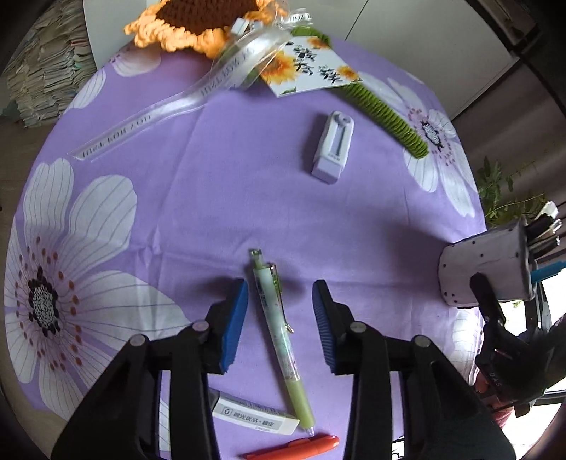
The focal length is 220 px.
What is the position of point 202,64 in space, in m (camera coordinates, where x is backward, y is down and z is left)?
(-0.175, -0.185, 0.090)

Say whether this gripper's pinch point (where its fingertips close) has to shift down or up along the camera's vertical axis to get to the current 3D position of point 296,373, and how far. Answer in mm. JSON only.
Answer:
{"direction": "down", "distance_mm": 53}

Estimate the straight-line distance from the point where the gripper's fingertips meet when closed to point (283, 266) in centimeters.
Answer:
1.4

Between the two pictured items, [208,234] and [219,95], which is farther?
[219,95]

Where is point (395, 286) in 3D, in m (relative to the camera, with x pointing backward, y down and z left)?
(-0.156, 0.045, -0.090)

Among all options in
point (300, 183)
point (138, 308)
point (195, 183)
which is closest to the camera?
point (138, 308)

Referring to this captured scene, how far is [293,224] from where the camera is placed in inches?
5.79

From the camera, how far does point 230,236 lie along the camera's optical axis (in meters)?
0.133

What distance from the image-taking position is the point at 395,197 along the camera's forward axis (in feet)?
0.598

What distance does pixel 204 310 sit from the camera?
0.117m

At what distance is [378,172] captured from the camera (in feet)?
0.608

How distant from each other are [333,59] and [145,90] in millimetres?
201

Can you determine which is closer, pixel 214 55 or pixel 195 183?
pixel 195 183

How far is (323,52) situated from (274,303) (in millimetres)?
254

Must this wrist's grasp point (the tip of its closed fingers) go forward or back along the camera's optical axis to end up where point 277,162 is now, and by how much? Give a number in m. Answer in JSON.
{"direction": "forward", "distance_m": 0.028}

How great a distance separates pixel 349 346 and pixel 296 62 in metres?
0.229

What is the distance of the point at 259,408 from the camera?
0.103 metres

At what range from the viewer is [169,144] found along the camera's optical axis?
140 millimetres

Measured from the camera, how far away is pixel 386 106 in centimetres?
19.1

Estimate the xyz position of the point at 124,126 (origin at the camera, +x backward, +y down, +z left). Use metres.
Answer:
(-0.134, -0.091, 0.138)

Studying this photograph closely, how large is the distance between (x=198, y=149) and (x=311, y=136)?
3.75 inches

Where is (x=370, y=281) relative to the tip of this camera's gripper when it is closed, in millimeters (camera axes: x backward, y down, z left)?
(-20, 2, -65)

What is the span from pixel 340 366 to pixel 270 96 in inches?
8.34

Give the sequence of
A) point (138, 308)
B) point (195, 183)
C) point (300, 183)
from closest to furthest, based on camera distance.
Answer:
point (138, 308) → point (195, 183) → point (300, 183)

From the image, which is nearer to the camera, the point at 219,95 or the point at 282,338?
the point at 282,338

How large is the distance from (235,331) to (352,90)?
23.9cm

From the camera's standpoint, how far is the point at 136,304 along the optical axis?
10.5 centimetres
